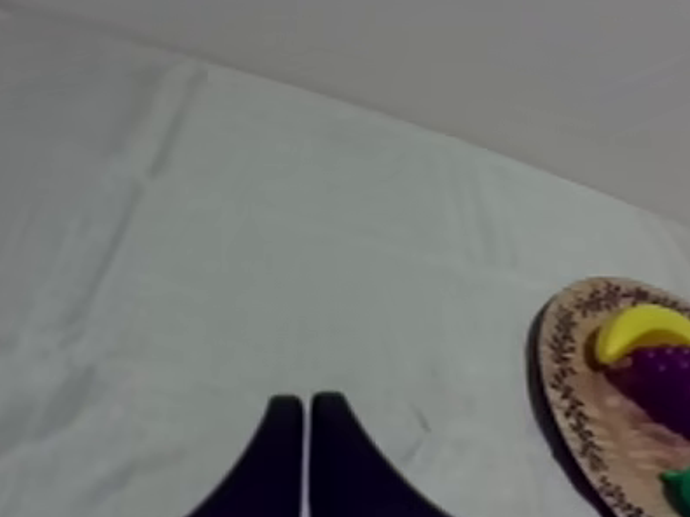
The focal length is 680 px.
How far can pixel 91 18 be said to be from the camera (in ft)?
2.093

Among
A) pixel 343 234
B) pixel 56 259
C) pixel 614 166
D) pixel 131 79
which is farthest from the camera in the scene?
pixel 614 166

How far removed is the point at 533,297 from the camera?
511mm

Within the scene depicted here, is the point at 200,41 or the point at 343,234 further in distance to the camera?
the point at 200,41

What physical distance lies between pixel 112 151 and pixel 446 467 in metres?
0.332

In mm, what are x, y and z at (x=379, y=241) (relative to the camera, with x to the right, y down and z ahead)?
(26, -12, 505)

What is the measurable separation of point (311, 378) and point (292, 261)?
0.337ft

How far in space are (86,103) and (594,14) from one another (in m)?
0.479

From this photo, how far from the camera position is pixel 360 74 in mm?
661

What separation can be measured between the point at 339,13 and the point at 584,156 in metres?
0.296

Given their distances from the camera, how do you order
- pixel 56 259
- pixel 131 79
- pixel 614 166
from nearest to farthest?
1. pixel 56 259
2. pixel 131 79
3. pixel 614 166

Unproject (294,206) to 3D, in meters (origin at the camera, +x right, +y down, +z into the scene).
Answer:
(-0.038, -0.039, 0.509)

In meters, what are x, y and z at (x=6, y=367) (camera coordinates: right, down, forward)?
(-0.177, 0.058, 0.321)

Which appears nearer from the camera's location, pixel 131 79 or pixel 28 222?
pixel 28 222

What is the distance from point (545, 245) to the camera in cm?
57.8

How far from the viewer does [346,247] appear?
49.0 cm

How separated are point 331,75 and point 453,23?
0.439 feet

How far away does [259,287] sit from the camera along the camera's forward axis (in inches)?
16.91

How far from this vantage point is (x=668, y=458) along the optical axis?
15.47 inches

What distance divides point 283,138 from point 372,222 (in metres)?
0.123

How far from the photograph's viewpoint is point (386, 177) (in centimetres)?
58.2

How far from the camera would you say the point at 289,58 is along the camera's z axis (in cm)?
65.5
